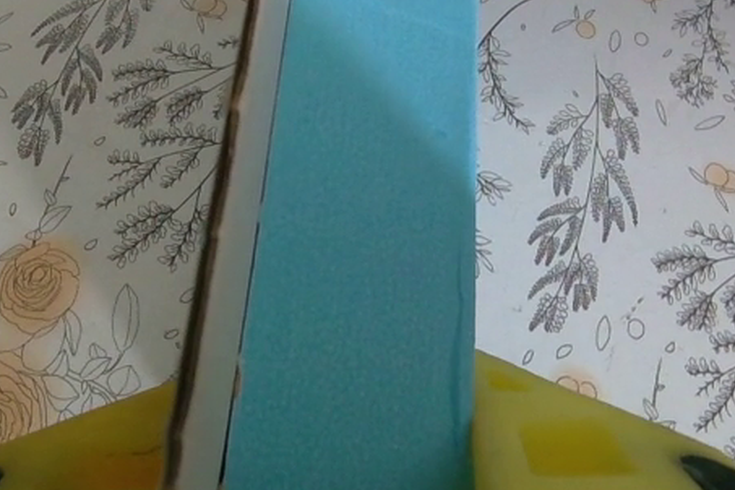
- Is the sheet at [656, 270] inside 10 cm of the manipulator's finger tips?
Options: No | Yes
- No
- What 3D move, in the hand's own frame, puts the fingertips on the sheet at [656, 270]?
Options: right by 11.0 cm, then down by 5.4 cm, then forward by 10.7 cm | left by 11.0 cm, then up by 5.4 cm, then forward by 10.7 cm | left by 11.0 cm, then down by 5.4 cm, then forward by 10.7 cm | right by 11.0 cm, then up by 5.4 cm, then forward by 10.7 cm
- right by 11.0 cm, then down by 5.4 cm, then forward by 10.7 cm
